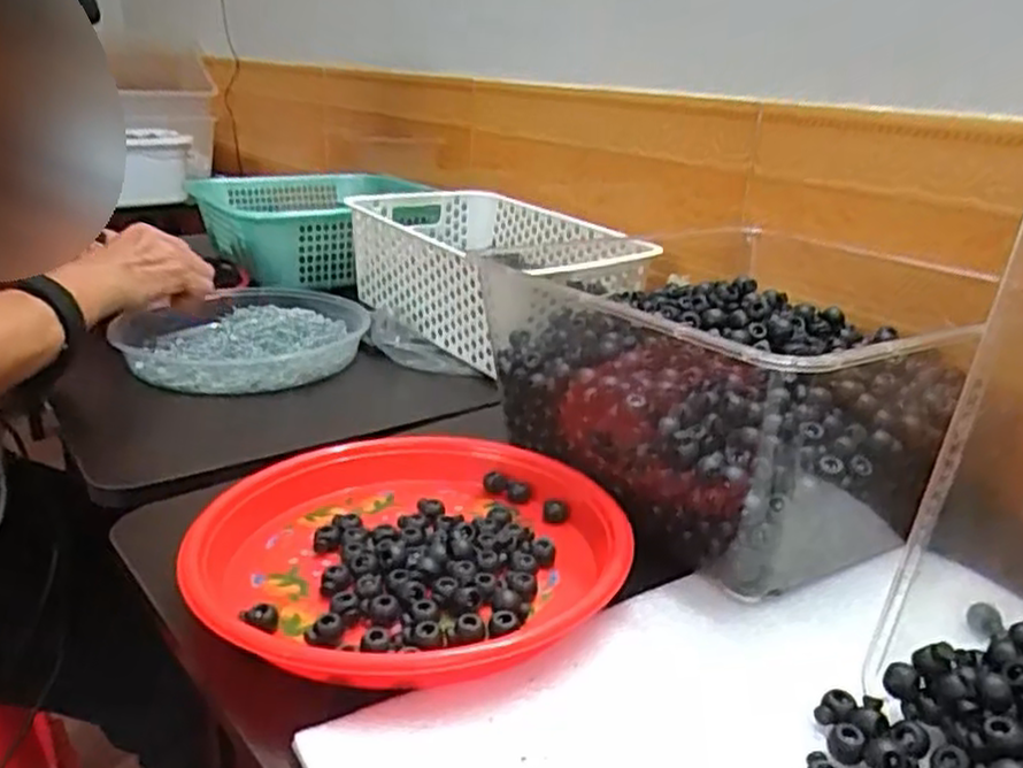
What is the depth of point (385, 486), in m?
0.445
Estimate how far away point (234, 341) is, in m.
0.770
